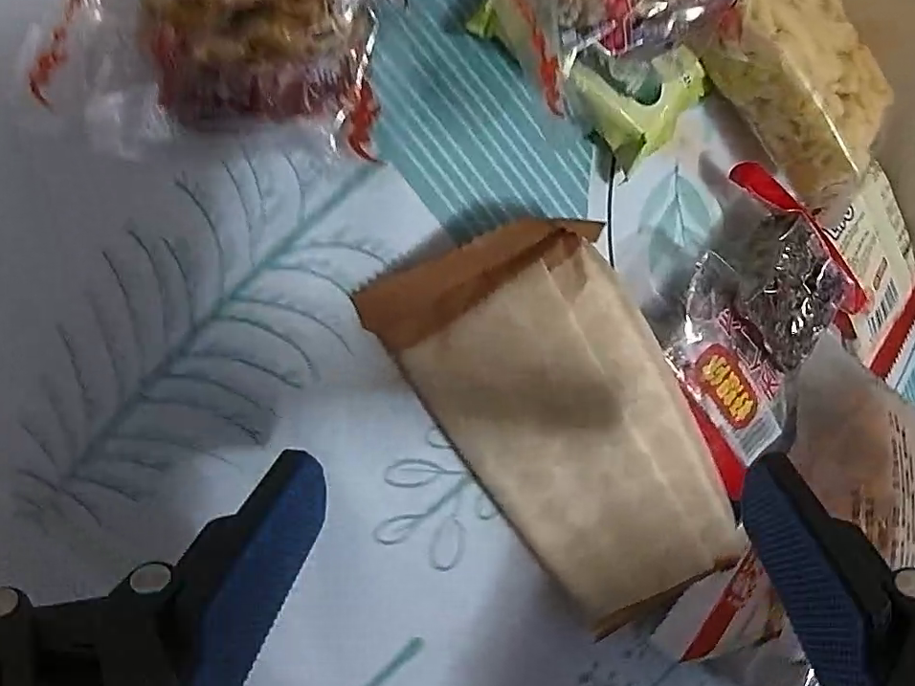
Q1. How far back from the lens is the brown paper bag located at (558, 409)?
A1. 147mm

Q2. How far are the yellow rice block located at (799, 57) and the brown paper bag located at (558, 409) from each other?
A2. 123mm

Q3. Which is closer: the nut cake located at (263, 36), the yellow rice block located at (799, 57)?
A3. The nut cake

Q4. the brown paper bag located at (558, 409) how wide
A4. 60mm

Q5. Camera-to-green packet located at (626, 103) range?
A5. 148mm

